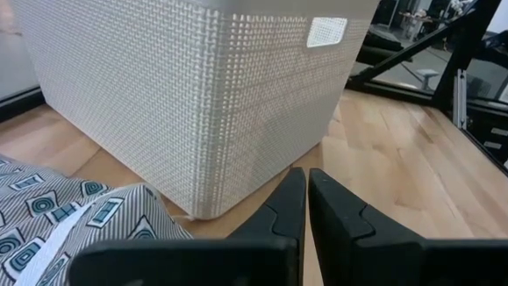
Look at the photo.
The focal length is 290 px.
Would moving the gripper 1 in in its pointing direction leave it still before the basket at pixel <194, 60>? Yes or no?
yes

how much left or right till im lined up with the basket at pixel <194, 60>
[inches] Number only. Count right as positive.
-2.5

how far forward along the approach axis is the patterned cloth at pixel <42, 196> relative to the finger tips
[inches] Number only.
2.2

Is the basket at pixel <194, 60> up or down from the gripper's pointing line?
up

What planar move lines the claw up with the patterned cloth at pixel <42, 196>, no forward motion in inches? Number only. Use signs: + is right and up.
(-6.3, -1.7)

